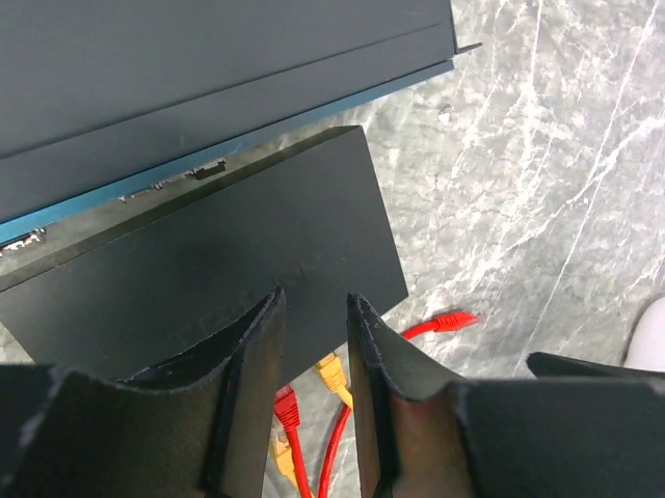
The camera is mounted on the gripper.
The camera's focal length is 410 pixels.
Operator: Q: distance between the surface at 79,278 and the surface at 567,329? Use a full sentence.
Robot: The surface at 567,329 lies at a distance from the surface at 79,278 of about 421 mm.
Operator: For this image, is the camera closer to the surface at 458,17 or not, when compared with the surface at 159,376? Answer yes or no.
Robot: no
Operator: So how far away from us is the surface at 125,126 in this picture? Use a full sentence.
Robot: The depth of the surface at 125,126 is 122 mm.
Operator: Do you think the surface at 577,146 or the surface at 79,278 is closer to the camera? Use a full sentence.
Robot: Comparing how far the surface at 577,146 and the surface at 79,278 are from the camera, the nearer is the surface at 79,278.
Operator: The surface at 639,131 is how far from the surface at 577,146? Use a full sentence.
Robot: The actual distance between the surface at 577,146 and the surface at 639,131 is close to 114 mm.
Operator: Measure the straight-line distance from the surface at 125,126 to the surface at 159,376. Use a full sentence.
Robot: The straight-line distance between the surface at 125,126 and the surface at 159,376 is 85 mm.
